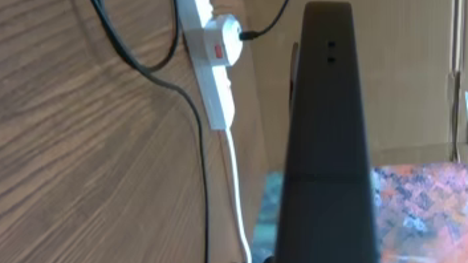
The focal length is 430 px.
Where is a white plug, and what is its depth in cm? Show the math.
Pixel: (214, 44)
Edges: (191, 56), (240, 42)
Size in pixels = √((240 - 191)² + (56 - 42)²) = 51 px
Real size ≈ 6.0 cm
Distance = focal length × real size / size in pixels = 430 × 6.0 / 51 = 50.6 cm
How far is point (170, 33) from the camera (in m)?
0.461
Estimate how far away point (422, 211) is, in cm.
108.6
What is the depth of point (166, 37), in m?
0.452
